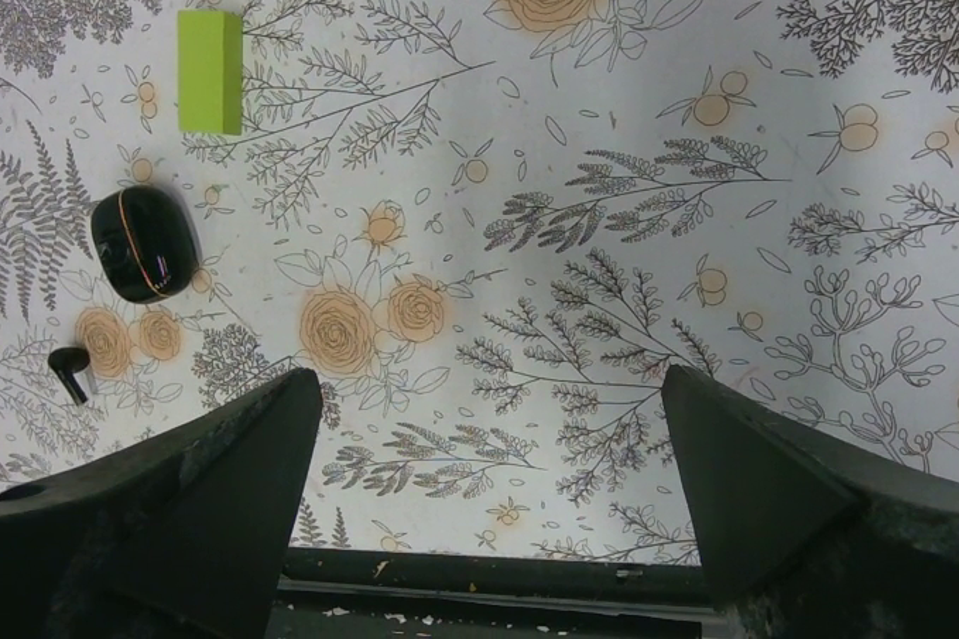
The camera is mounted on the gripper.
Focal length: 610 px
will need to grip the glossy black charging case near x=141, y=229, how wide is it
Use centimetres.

It measures about 4.3 centimetres.

